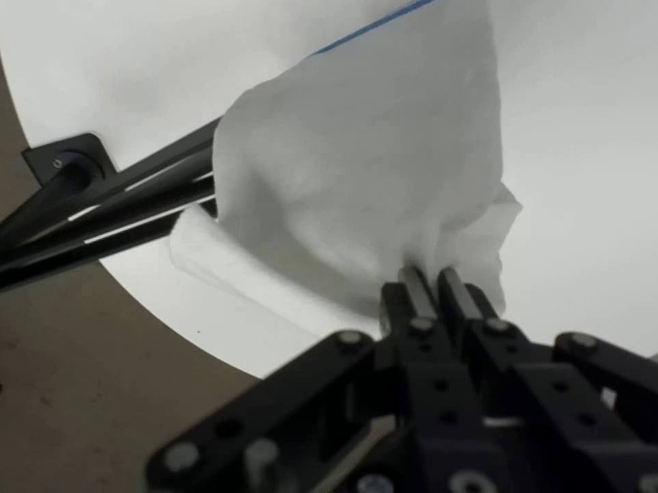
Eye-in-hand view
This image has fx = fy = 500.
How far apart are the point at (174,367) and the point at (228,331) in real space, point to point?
43.8 inches.
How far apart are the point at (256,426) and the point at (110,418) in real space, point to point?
77.4 inches.
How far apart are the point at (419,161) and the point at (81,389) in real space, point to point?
72.7 inches.
